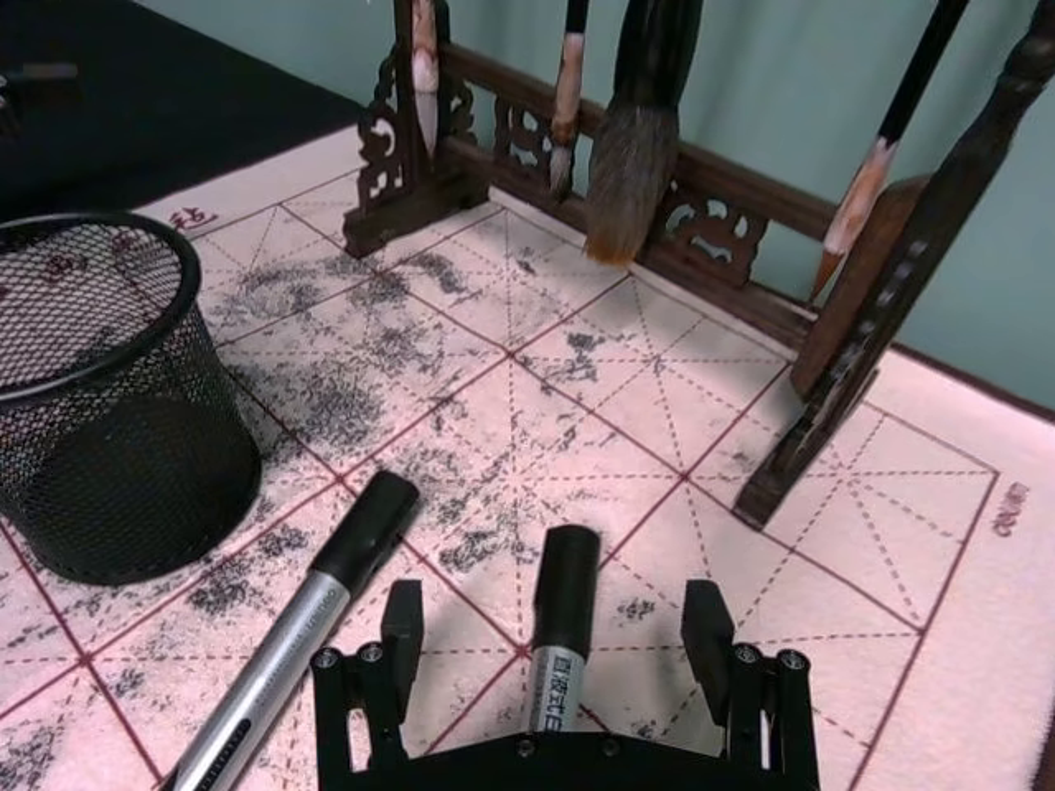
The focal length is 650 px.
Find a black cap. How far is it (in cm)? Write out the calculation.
Location: (566, 589)
Edge pixels: (560, 644), (572, 526)
Size in pixels = sqrt((572 - 560)**2 + (644 - 526)**2) = 119 px
Actual size ~ 4.2 cm
Depth = focal length * actual size / size in pixels = 650 * 4.2 / 119 = 22.9 cm
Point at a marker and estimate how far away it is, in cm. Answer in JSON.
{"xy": [360, 544], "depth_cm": 22.4}
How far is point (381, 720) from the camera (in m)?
0.129
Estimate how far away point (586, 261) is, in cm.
37.8
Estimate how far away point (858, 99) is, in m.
0.305
